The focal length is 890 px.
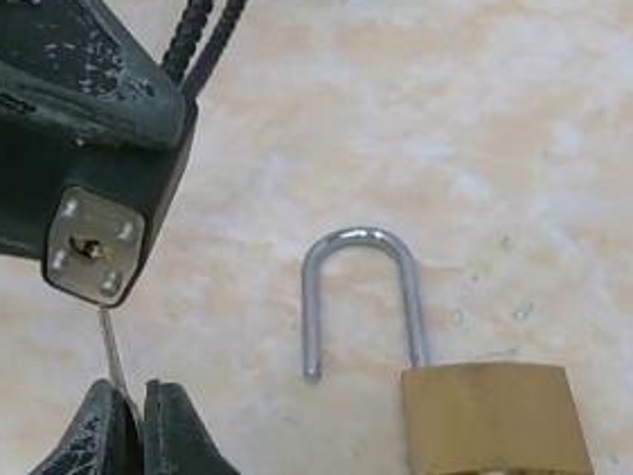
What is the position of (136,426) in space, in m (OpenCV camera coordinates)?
(-0.026, 0.027, 0.123)

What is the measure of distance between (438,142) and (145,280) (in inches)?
6.15

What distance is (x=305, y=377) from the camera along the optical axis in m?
0.337

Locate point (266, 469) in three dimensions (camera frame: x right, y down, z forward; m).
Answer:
(-0.018, 0.082, 0.312)

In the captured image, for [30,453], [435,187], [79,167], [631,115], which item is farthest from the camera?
[631,115]

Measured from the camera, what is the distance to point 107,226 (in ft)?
0.494

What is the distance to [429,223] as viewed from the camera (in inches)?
15.68

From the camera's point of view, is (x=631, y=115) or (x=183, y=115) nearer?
(x=183, y=115)

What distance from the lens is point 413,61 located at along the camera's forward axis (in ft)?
1.587

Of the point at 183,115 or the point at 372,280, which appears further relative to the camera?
the point at 372,280

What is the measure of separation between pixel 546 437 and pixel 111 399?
208mm

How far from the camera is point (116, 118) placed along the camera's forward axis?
0.146m

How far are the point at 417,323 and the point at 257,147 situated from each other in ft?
0.448

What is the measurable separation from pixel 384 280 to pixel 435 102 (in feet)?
0.406

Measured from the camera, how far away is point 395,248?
0.379m

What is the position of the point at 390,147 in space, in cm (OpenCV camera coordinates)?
(3.4, -4.3, 43.5)

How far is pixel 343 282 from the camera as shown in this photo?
37.4 cm

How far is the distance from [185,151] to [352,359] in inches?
7.82

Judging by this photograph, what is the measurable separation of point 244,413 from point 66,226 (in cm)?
19.0

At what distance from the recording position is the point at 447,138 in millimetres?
439

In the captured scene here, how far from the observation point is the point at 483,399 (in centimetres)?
31.3

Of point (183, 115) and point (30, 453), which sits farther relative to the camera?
point (30, 453)

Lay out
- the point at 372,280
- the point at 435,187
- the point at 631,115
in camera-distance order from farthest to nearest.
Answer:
1. the point at 631,115
2. the point at 435,187
3. the point at 372,280
